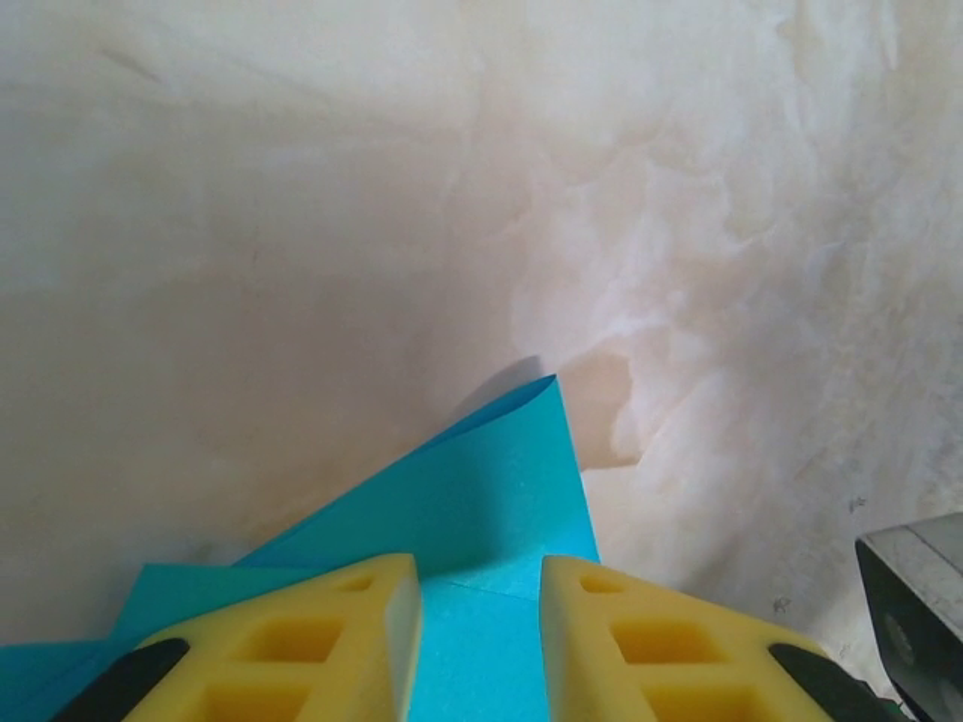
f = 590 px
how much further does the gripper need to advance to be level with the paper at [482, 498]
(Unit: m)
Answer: 0.008 metres
